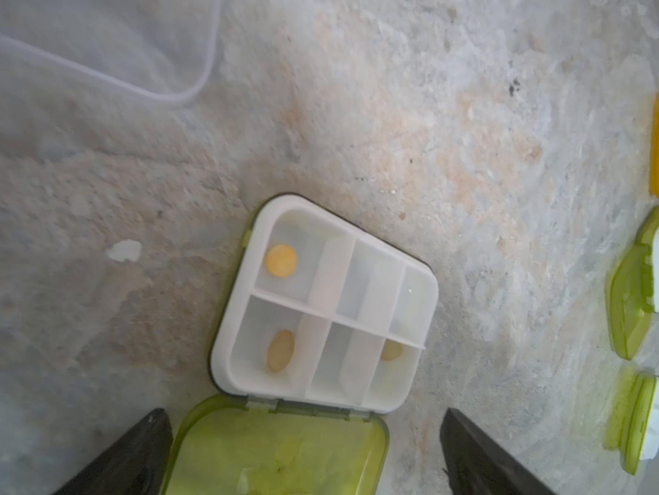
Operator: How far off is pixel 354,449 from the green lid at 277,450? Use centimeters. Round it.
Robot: Roughly 4 cm.
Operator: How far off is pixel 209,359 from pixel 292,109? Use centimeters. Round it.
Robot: Roughly 9 cm.
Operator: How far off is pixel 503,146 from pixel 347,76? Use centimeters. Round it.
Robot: Roughly 12 cm.
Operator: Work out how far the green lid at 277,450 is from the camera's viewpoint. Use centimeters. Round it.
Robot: Roughly 11 cm.
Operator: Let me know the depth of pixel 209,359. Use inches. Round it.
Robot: Roughly 4 in.
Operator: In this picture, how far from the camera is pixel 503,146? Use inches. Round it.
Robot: Roughly 7 in.
